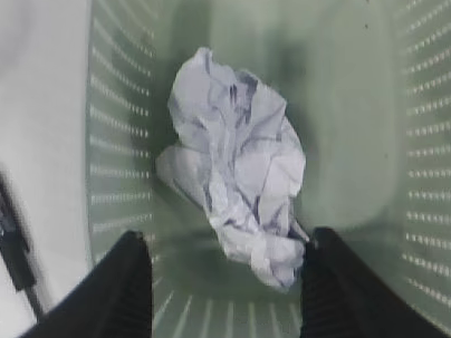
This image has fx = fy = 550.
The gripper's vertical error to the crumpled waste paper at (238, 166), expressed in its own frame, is 3.8 centimeters down.
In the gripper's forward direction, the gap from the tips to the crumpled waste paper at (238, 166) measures 10.7 centimeters.
